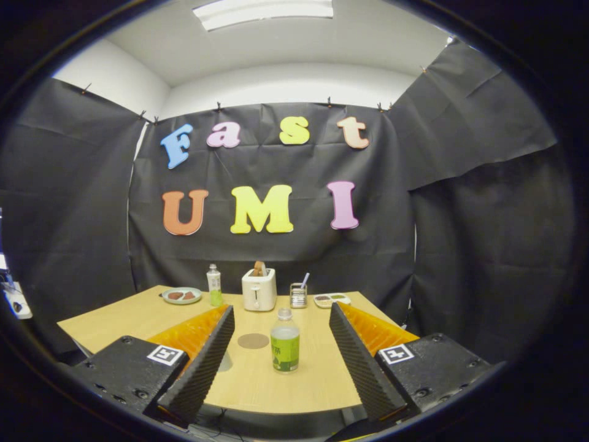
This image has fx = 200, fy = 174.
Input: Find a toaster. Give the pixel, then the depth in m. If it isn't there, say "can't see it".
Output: (258, 288), 0.709 metres
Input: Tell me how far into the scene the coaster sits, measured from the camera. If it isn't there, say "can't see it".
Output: 0.476 metres
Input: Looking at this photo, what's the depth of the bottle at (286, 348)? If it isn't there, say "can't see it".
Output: 0.302 metres
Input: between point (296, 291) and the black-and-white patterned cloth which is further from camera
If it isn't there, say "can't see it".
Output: can't see it
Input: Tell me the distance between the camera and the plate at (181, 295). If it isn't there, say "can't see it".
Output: 0.737 metres
